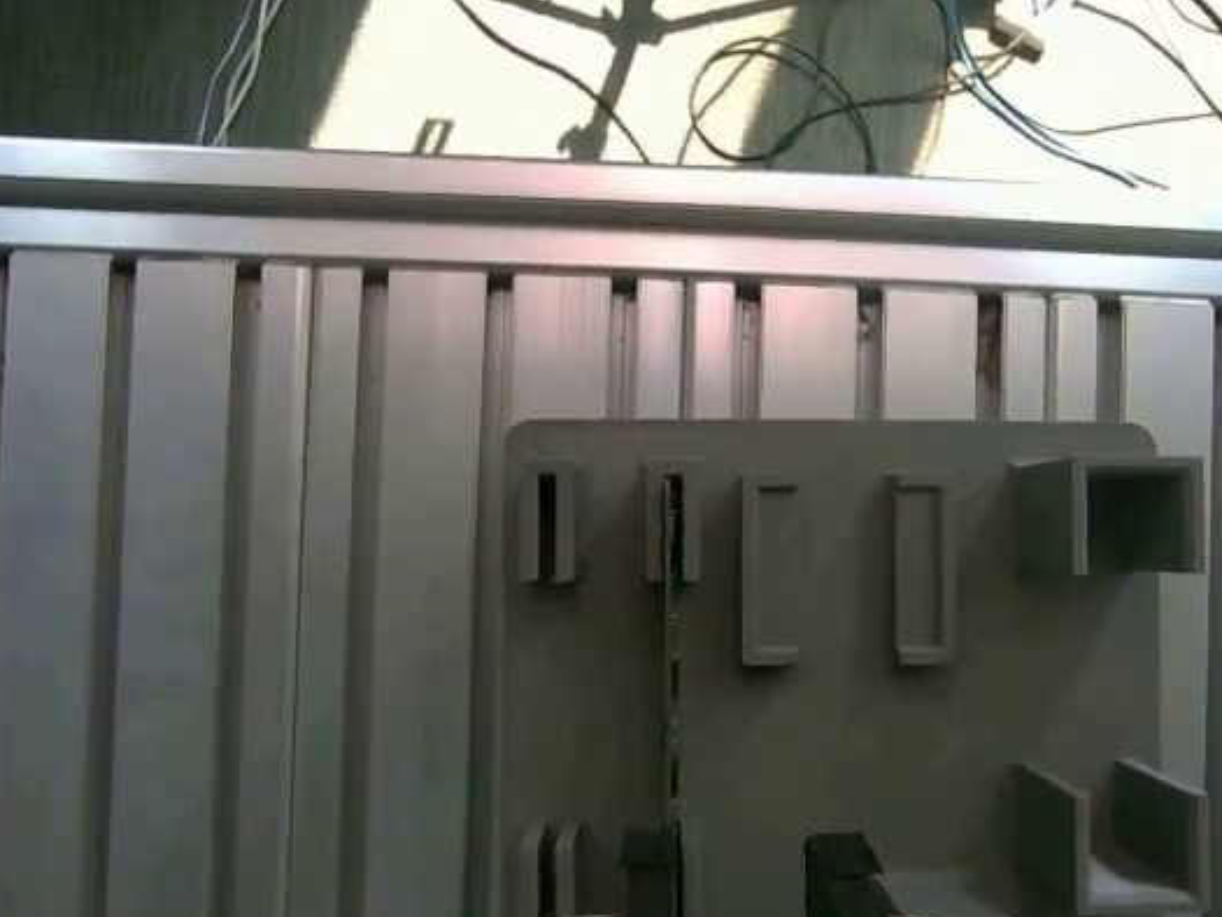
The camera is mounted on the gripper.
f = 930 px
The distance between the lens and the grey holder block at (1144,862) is 27 cm.
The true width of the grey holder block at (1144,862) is 5 cm.
